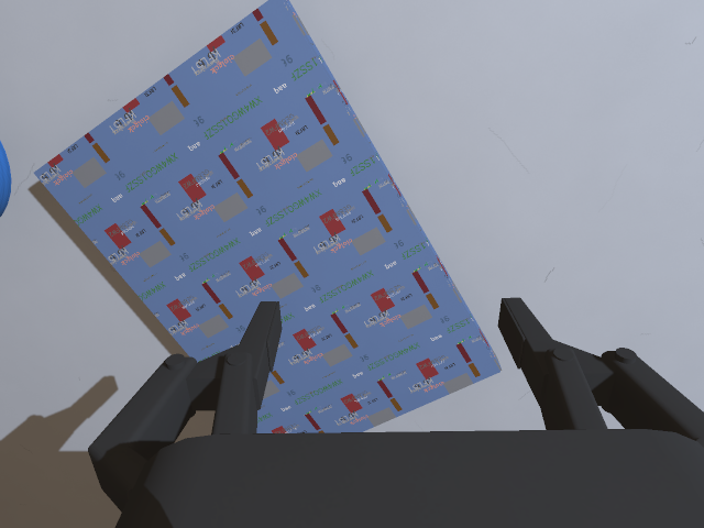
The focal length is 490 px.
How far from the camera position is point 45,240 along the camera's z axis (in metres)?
0.282

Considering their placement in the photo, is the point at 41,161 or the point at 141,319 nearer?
the point at 41,161

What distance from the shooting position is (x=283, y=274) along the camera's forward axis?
10.50 inches

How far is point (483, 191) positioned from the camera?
0.257m

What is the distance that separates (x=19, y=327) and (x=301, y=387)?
0.181 metres

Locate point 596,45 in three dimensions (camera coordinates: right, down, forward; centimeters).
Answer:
(11.3, -10.1, 22.7)

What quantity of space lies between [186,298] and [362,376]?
111 millimetres

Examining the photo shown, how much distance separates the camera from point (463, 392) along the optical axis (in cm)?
30.8

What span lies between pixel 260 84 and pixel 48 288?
183 mm

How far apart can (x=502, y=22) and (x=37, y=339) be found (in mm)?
322

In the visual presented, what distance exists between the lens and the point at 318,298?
0.890ft

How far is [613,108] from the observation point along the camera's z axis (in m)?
0.237

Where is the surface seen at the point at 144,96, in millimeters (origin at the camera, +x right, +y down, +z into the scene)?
(-98, -80, 233)

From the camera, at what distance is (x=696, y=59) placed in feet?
0.744

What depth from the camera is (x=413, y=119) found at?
244 millimetres

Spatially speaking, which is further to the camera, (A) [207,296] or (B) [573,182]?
(A) [207,296]

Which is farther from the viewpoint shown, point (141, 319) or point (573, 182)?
point (141, 319)

